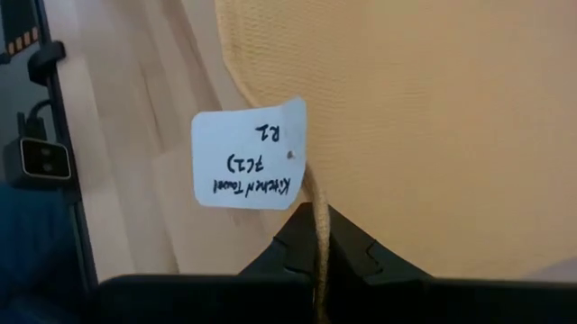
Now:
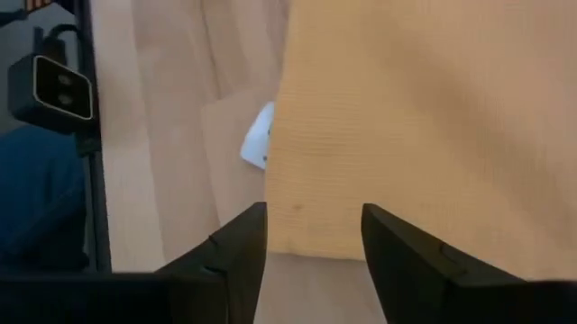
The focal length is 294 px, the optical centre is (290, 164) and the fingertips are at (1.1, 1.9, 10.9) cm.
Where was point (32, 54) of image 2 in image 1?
[18, 138]
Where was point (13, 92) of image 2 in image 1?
[9, 168]
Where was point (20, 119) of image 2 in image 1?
[15, 187]
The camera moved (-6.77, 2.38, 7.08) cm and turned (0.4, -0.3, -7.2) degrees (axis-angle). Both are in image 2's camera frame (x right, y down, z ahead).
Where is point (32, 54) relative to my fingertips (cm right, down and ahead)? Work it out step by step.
Match in image 1: (18, 138)
Lens distortion: small
With the camera's turn undone = (18, 138) rotated by (-0.4, 0.3, 7.2) degrees = (26, 107)
Disparity in y = 107 - 54 = 53 px
Pixels from centre = 107 - 164 = -57 px
Depth = (focal length * move down - pixels from centre * move ahead) / disparity = (294 * 2.38 - (-57) * 7.08) / 53 = (699.72 - (-403.56)) / 53 = 1103.28 / 53 = 20.8 cm
Right of the camera ~ -18.5 cm
Down from the camera ~ -7.9 cm
Offset = (right, down, depth) - fingertips = (-18.5, -7.9, 20.8) - (1.1, 1.9, 10.9) = (-19.6, -9.8, 9.9) cm
Between the fingers? no
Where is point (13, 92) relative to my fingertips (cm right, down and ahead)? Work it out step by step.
Match in image 1: (9, 168)
Lens distortion: small
With the camera's turn undone = (9, 168) rotated by (-0.4, 0.3, 7.2) degrees = (14, 135)
Disparity in y = 135 - 92 = 43 px
Pixels from centre = 135 - 164 = -29 px
Depth = (focal length * move down - pixels from centre * move ahead) / disparity = (294 * 2.38 - (-29) * 7.08) / 43 = (699.72 - (-205.32)) / 43 = 905.04 / 43 = 21.0 cm
Right of the camera ~ -20.0 cm
Down from the camera ~ -5.2 cm
Offset = (right, down, depth) - fingertips = (-20.0, -5.2, 21.0) - (1.1, 1.9, 10.9) = (-21.1, -7.1, 10.1) cm
Between the fingers? no
